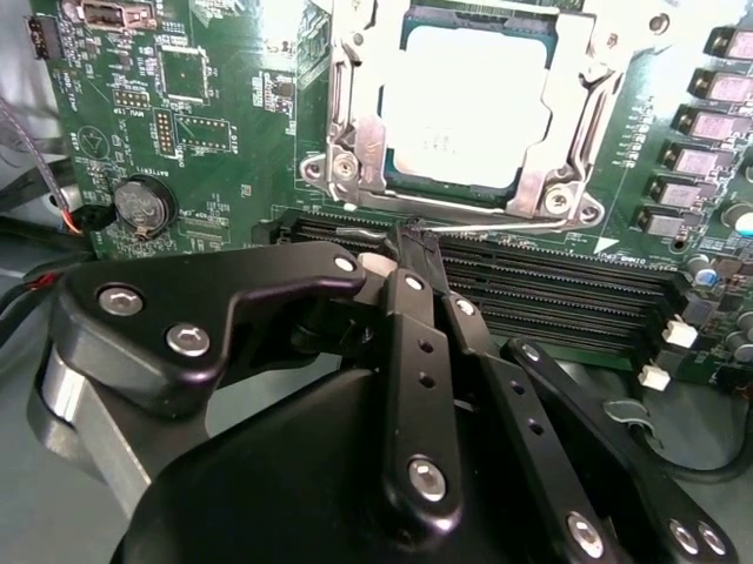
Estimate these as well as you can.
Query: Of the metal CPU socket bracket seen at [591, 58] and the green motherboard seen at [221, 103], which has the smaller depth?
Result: The metal CPU socket bracket
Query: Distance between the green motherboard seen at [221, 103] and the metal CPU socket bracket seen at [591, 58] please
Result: 11.5 centimeters
